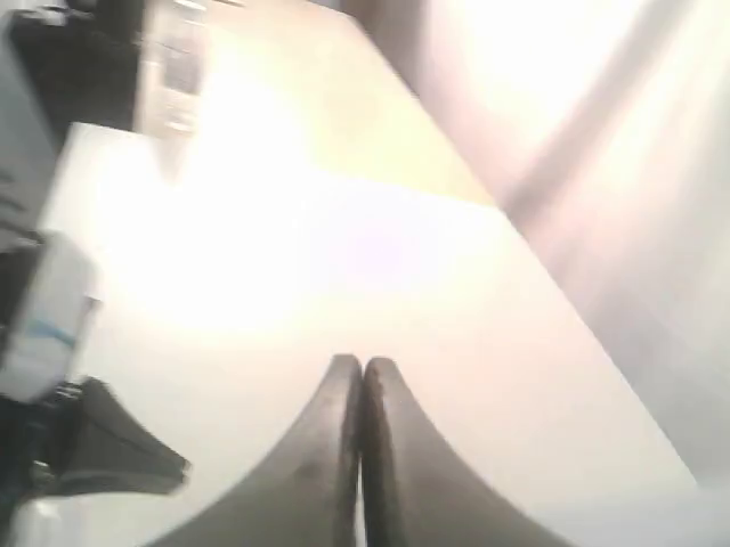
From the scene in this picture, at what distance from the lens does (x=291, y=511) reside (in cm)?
6.4

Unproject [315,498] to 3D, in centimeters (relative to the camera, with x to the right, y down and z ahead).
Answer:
(-0.6, 3.0, 6.7)

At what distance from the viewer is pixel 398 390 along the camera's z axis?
10.3 cm

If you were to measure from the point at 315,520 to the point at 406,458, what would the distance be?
20 millimetres

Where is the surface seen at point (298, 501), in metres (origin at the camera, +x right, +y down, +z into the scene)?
(-0.008, 0.030, 0.066)

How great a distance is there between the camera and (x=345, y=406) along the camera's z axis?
3.71 inches

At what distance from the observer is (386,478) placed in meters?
0.075

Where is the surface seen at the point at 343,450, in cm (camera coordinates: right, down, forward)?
(-0.3, 2.9, 8.2)

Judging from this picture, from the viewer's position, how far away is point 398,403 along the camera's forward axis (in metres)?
0.095

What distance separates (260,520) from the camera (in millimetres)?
62

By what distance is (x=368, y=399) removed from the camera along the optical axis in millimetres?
98

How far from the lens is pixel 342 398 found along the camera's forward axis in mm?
97

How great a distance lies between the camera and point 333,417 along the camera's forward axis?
0.090 metres
